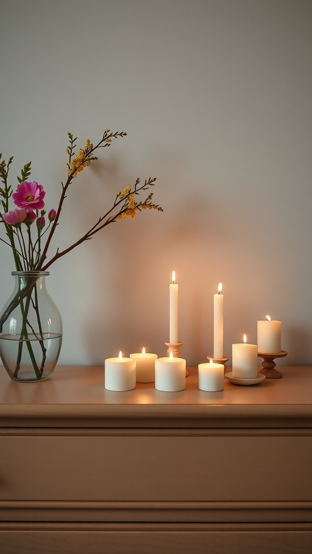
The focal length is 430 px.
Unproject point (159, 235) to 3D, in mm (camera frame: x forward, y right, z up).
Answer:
(1205, 10, 115)

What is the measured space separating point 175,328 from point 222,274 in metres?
0.23

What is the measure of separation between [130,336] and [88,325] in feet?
0.40

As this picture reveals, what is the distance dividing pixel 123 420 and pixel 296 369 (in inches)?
21.9

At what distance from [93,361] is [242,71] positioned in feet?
2.97

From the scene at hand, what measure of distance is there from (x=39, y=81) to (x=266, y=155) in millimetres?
666

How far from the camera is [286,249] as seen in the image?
3.95 ft

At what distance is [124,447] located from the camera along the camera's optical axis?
81cm

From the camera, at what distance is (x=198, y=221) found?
120cm

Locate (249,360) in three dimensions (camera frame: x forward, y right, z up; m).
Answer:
(0.96, 0.21, -0.18)

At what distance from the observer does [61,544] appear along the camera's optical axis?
0.81 m

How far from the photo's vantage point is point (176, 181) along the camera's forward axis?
3.94ft

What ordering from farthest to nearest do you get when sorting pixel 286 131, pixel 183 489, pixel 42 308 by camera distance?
pixel 286 131 → pixel 42 308 → pixel 183 489

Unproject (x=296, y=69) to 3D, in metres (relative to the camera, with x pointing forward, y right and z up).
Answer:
(1.19, 0.39, 0.57)

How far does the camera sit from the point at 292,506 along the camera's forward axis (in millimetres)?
801

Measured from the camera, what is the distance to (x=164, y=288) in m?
1.21

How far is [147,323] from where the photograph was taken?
1207 mm

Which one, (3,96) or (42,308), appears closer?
(42,308)

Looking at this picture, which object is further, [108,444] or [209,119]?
[209,119]

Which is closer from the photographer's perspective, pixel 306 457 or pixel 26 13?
pixel 306 457

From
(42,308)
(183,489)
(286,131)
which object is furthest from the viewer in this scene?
(286,131)

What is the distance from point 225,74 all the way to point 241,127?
0.50 ft

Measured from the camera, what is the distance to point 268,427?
0.81m
